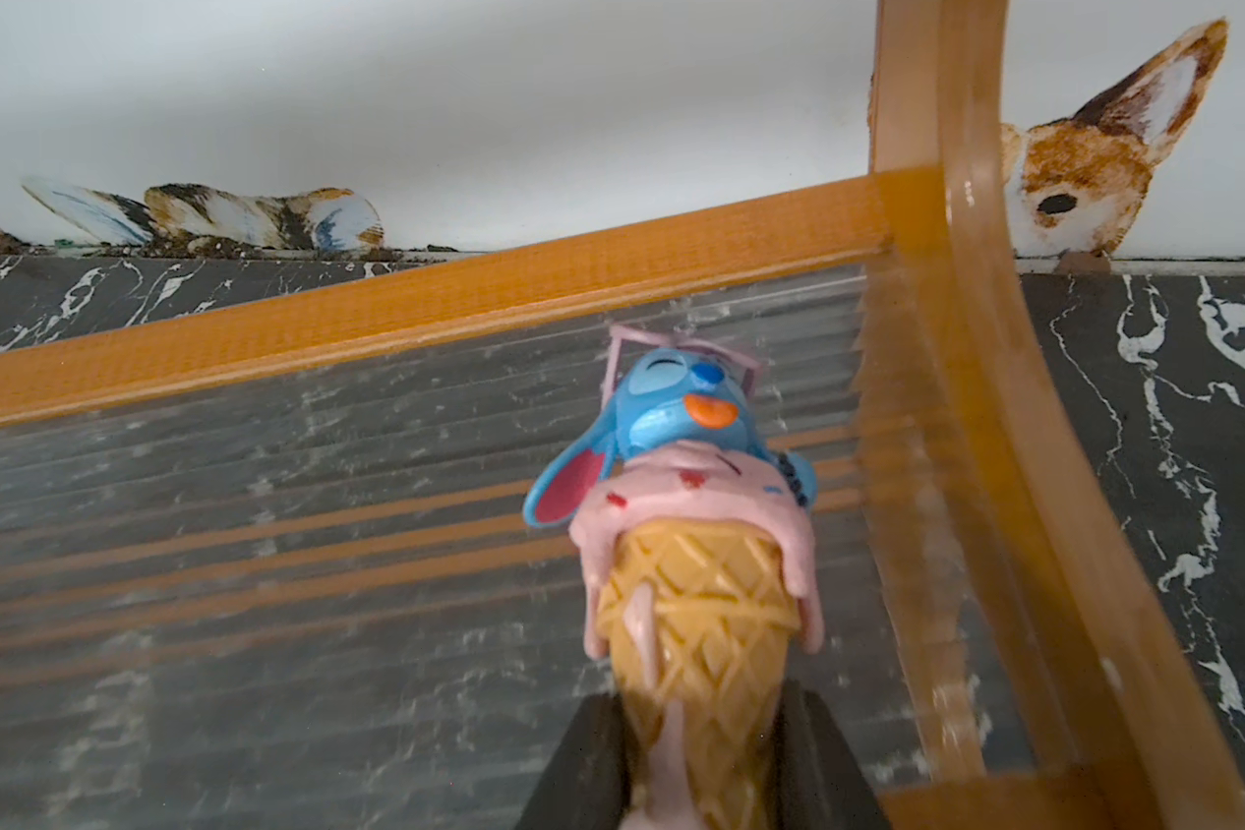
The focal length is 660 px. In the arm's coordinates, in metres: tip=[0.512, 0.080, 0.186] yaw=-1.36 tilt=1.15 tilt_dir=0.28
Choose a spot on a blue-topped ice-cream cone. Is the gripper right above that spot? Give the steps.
Blue-topped ice-cream cone: pixel (697, 568)
Where the gripper would land: (708, 724)
Offset right in the picture ≈ 0.001 m
Offset up in the picture ≈ 0.014 m
Picture right, in the arm's axes = (cos(yaw), sin(yaw)) = (cos(-1.36), sin(-1.36)) = (0.209, -0.978)
Picture up, in the arm's axes = (-sin(yaw), cos(yaw)) = (0.978, 0.209)
Move = offset right × picture right + offset up × picture up = 0.001 × (0.209, -0.978) + 0.014 × (0.978, 0.209) = (0.014, 0.002) m
Target = tip + move = (0.512, 0.080) + (0.014, 0.002) = (0.526, 0.082) m
Distance to move = √(0.014² + 0.002²) = 0.014 m
Lined up (within 0.02 m)? 0.014 < 0.02, so yes
